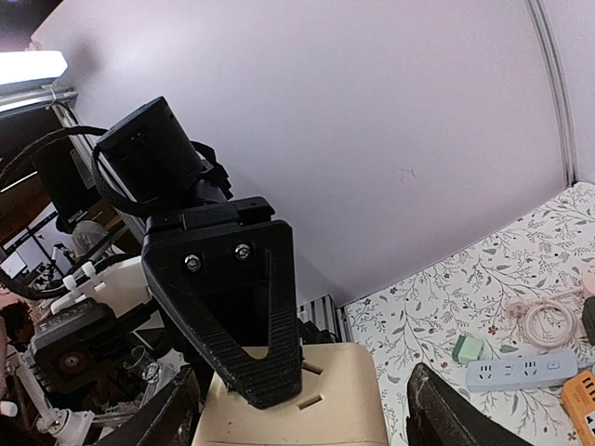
Query: Tell me the distance from the viewpoint to the cube at pixel 468,349. (Unit: inches) Number only.
Result: 16.8
Query: Tell me the distance from the viewpoint to the point at 233,176. (Unit: inches) Number only.
Result: 25.0
Query: Tell me the distance from the viewpoint to the point at 234,419. (Unit: inches) Number only.
Result: 3.0
Query: Tell me the distance from the viewpoint to the point at 296,367. (Unit: inches) Number only.
Result: 3.5
Query: Tell me the distance from the viewpoint to the point at 562,305. (Unit: inches) Number only.
Result: 15.6
